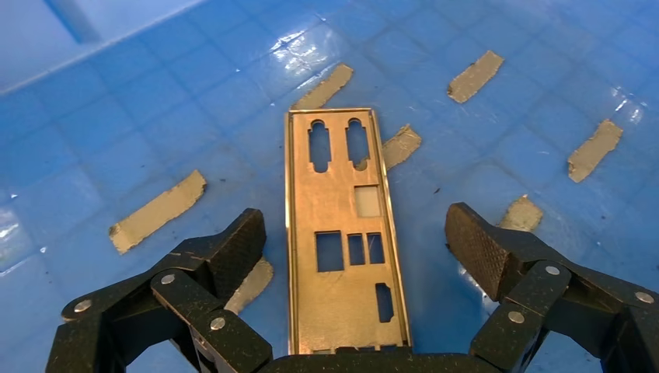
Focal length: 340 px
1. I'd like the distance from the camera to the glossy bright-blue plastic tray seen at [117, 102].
Around 23.1 centimeters.
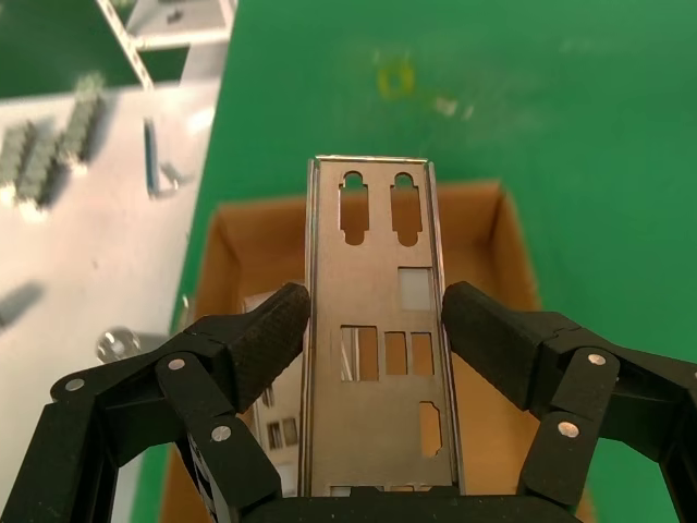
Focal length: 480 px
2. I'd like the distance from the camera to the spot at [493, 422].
Around 26.3 centimeters.
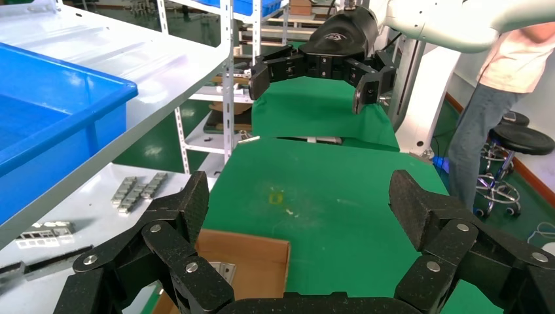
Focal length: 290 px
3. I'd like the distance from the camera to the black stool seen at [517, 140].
Around 173.4 centimeters.
